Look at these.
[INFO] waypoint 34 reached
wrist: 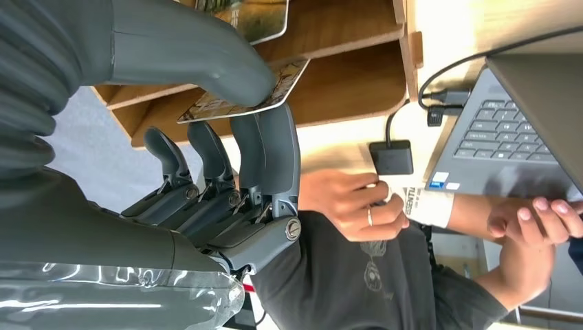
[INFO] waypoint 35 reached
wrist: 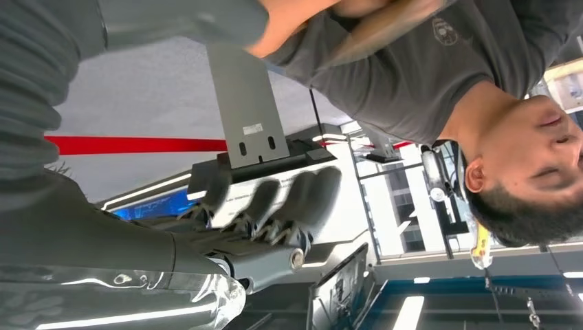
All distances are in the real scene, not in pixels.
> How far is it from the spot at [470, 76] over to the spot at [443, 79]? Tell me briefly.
I'd say 41mm.
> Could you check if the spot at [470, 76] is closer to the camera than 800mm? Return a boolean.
True
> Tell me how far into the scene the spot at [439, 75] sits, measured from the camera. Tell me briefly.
I'd say 418mm.
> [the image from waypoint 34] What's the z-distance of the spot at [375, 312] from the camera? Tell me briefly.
511mm or so.
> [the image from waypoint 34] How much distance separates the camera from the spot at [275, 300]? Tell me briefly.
The spot at [275, 300] sits about 531mm away.
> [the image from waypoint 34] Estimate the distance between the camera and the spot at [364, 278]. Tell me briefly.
Somewhere near 536mm.
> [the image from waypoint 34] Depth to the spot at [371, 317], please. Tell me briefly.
Close to 509mm.
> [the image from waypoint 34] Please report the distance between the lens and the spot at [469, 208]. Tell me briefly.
471mm or so.
